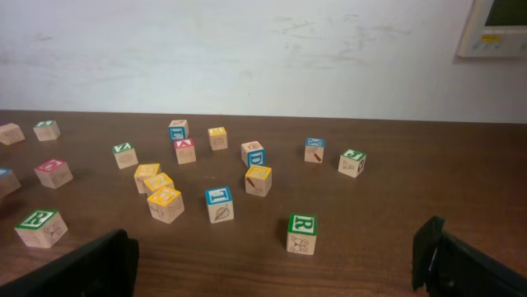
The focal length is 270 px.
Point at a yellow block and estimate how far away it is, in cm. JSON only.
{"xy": [258, 172], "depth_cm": 38.1}
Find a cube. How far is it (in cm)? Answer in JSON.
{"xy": [218, 196], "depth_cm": 33.4}
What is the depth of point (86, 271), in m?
0.068
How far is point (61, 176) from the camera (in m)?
0.406
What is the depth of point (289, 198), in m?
0.382
